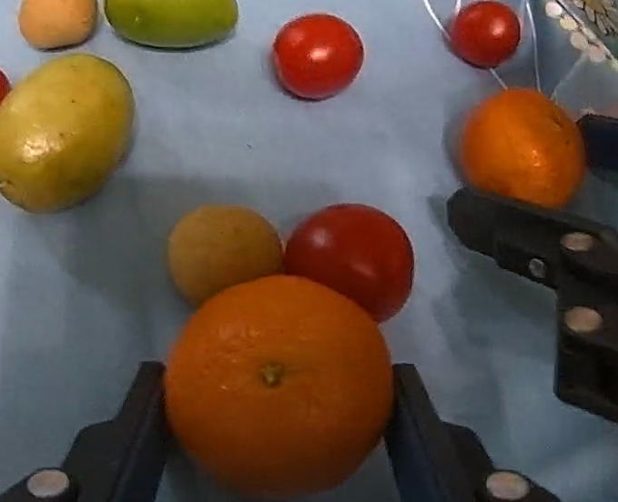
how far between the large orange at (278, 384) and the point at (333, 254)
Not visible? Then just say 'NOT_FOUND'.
Approx. 1.7 inches.

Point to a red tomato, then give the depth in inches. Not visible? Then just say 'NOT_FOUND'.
(349, 258), 5.0 inches

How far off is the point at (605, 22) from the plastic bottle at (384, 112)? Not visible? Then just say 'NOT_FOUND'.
NOT_FOUND

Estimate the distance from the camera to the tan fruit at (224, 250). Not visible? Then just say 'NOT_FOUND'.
Approx. 4.9 inches.

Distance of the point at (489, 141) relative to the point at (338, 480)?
Approx. 4.3 inches.

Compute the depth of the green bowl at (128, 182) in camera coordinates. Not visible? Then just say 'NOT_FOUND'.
NOT_FOUND

